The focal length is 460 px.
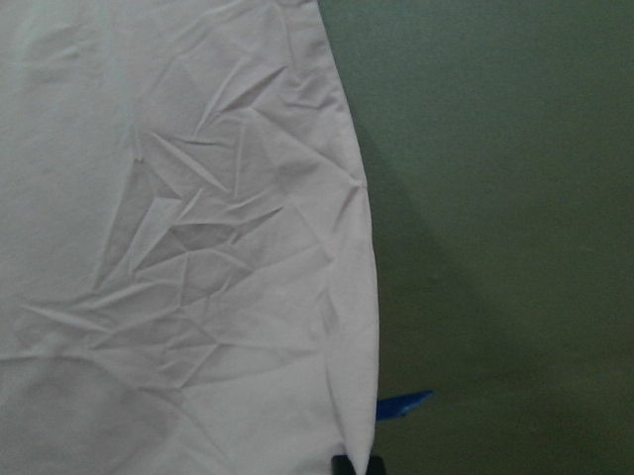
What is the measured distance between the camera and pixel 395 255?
0.740 feet

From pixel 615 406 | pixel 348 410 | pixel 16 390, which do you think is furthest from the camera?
pixel 16 390

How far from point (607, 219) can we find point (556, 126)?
0.05 metres

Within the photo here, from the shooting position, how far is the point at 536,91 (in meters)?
0.22

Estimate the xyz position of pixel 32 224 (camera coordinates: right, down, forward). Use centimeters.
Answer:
(-15.3, -0.6, 24.4)

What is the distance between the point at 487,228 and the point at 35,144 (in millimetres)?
241

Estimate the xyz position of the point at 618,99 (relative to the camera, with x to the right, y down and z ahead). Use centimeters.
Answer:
(14.4, -6.6, 21.9)

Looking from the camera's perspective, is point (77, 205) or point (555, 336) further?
point (77, 205)

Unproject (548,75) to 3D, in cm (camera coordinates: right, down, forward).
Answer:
(11.2, -7.8, 22.3)

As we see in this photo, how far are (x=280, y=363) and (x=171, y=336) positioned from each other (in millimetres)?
58

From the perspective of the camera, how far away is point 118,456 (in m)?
0.23

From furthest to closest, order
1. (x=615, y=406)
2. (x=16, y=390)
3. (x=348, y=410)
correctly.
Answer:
(x=16, y=390) > (x=615, y=406) > (x=348, y=410)

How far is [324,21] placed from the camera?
23.7cm

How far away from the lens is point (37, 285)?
24.2cm

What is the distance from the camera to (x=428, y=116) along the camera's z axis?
22.8cm

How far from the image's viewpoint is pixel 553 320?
8.51 inches

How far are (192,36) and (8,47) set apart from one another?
10.7 cm

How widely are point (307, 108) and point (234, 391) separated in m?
0.15

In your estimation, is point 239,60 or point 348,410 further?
point 239,60

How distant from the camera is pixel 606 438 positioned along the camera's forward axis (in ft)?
0.69

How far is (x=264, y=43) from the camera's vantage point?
238mm

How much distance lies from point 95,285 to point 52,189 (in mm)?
57

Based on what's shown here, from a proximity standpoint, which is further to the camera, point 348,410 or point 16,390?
point 16,390
